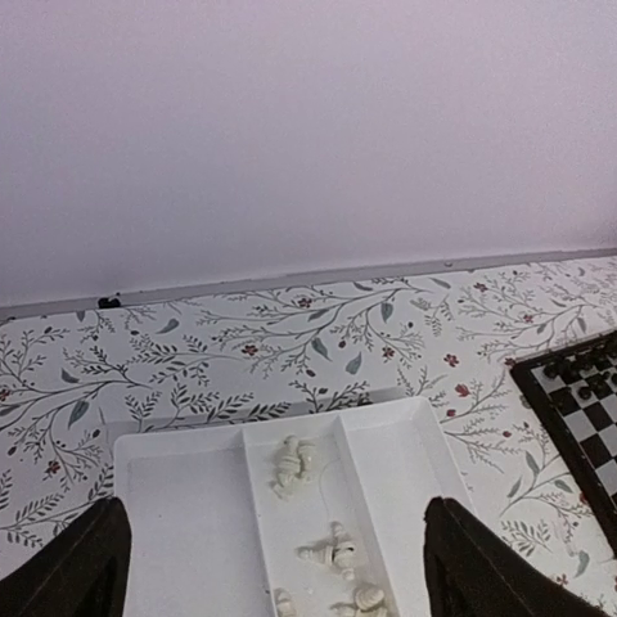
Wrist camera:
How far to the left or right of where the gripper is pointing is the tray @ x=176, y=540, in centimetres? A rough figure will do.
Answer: Left by 8 centimetres
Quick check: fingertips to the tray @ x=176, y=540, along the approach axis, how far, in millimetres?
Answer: 127 millimetres
